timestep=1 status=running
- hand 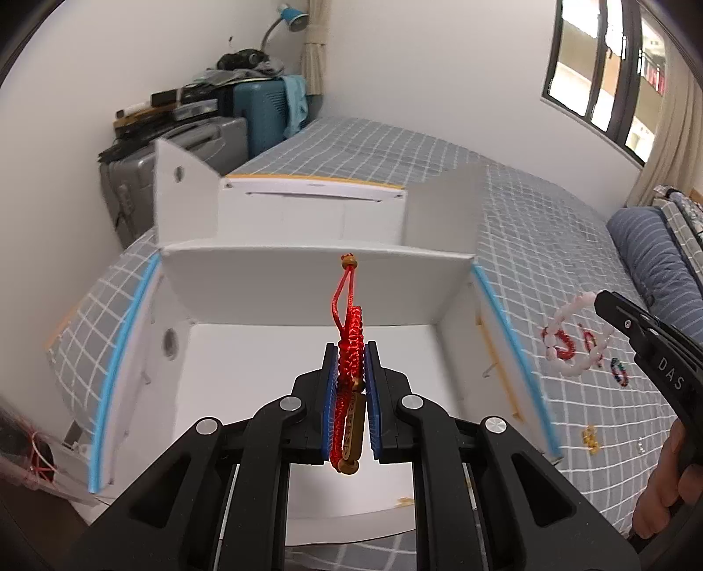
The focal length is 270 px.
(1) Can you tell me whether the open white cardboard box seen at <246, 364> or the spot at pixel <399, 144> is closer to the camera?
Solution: It looks like the open white cardboard box seen at <246, 364> is nearer.
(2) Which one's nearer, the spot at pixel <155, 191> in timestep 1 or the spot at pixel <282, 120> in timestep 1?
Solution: The spot at pixel <155, 191> in timestep 1, it seems.
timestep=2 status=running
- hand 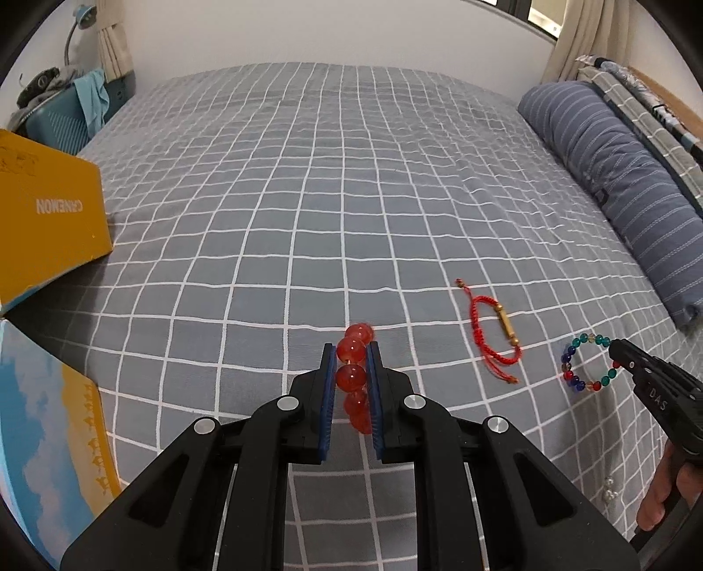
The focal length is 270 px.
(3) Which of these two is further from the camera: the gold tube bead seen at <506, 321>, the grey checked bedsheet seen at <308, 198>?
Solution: That's the grey checked bedsheet.
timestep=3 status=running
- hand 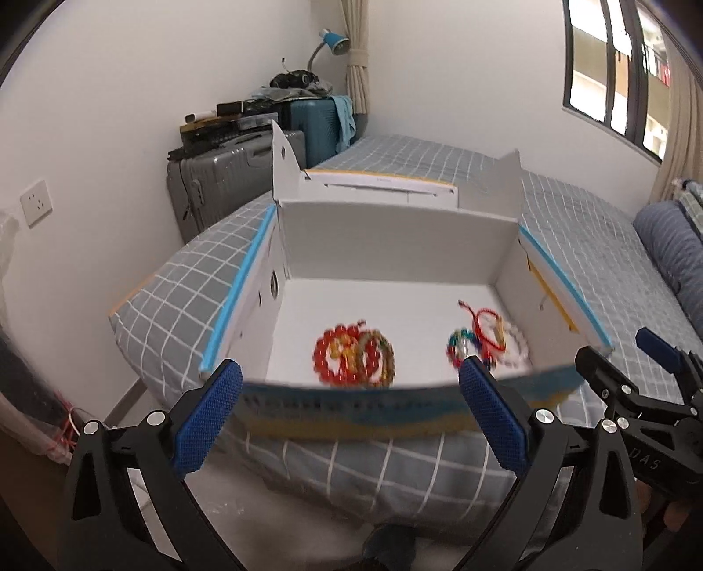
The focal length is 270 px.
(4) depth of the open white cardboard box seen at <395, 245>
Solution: The camera is 13.9 in from the open white cardboard box seen at <395, 245>.
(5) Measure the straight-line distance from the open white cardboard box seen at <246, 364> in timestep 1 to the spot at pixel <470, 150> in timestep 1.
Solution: Best guess: 48.5 in.
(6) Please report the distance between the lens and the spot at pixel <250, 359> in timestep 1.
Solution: I'd estimate 11.3 in.
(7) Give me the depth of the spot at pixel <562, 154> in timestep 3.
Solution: Roughly 34.8 in.
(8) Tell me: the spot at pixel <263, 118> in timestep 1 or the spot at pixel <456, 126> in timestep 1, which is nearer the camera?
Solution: Should be the spot at pixel <263, 118> in timestep 1.
